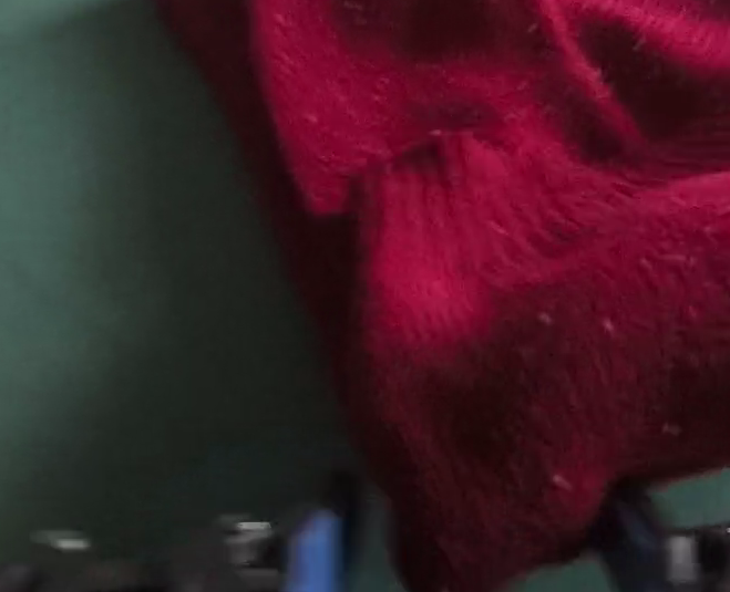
Roughly how much farther back than the spot at pixel 624,415 is the spot at pixel 41,442? Answer in a sentence.
Answer:
The range offset of the spot at pixel 41,442 beyond the spot at pixel 624,415 is 0.117 m.
Roughly how much farther back than the spot at pixel 472,382 is the spot at pixel 202,284? Answer in a sentence.
Answer:
The range offset of the spot at pixel 202,284 beyond the spot at pixel 472,382 is 0.140 m.
Roughly how much farther back than the spot at pixel 496,362 is the spot at pixel 439,51? Answer in a sentence.
Answer:
The range offset of the spot at pixel 439,51 beyond the spot at pixel 496,362 is 0.158 m.
what is distance of the spot at pixel 581,426 to the camera
Answer in a sentence.
Answer:
Along the camera's viewing axis, the spot at pixel 581,426 is 0.122 m out.
Next, the distance between the spot at pixel 496,362 and the spot at pixel 202,284. Answer in a sentence.
Answer:
The 3D distance between the spot at pixel 496,362 and the spot at pixel 202,284 comes to 0.160 m.
